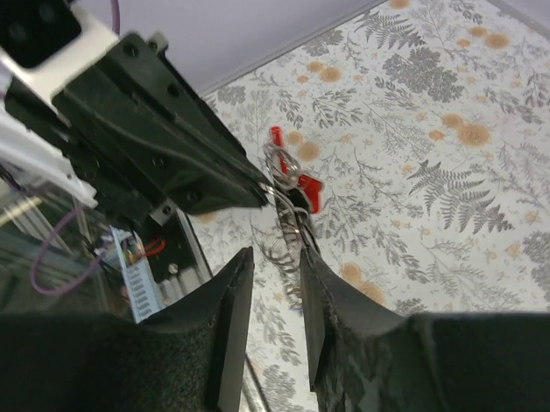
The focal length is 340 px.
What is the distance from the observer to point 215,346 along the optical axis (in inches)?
2.52

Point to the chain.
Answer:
[289,243]

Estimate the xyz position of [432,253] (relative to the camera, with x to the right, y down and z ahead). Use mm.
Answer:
(218, 66, 469)

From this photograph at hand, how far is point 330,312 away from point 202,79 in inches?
29.91

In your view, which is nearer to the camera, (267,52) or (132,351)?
(132,351)

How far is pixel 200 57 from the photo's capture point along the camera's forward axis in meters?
0.71

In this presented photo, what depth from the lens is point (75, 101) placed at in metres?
0.18

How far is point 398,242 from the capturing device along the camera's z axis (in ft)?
1.59

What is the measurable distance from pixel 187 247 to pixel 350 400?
1.668 feet

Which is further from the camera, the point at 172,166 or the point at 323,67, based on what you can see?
the point at 323,67

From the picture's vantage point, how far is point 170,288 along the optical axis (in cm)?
52.6

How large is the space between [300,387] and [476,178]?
391mm

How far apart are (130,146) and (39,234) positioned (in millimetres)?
627

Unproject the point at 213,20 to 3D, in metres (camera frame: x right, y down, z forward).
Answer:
(-0.120, -0.360, 0.666)

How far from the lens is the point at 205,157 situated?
0.17 meters

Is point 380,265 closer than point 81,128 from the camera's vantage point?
No

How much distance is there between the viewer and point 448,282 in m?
0.45

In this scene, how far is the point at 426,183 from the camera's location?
51.8 cm
